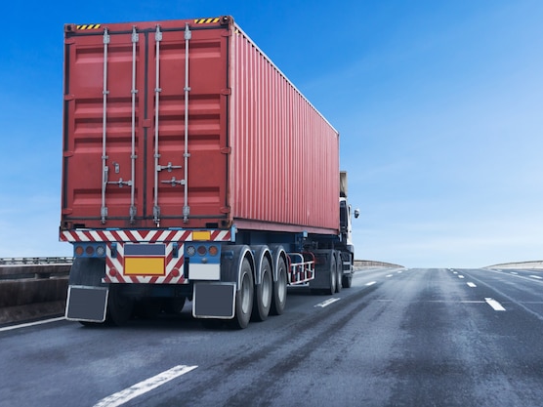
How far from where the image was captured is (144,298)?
10.5 metres

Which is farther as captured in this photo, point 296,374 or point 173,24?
point 173,24

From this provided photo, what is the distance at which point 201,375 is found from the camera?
5671 mm

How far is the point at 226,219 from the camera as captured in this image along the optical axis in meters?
8.91

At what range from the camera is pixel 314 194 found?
1551 centimetres

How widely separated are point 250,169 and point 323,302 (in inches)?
199

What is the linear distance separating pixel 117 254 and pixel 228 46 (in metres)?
3.48

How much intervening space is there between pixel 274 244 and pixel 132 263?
3.49 m

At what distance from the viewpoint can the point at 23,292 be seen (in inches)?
416

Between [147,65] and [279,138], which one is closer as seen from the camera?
[147,65]

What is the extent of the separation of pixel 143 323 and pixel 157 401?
554 cm

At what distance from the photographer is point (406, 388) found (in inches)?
203

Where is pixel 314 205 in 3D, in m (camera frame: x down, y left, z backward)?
(0.05, -1.10, -15.55)

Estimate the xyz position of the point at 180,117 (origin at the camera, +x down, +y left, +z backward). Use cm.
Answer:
(-128, 136, -920)

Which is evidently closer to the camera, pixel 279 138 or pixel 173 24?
pixel 173 24

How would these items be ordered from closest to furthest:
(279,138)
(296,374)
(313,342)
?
(296,374) → (313,342) → (279,138)

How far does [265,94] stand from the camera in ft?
36.1

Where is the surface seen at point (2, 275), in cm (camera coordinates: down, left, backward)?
(118, 439, -1012)

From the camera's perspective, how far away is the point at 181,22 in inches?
368

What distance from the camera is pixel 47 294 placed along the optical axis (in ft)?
36.9

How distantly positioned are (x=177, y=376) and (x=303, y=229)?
885cm

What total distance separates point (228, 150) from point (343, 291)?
32.5 ft

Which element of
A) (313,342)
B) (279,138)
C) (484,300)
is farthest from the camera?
(484,300)
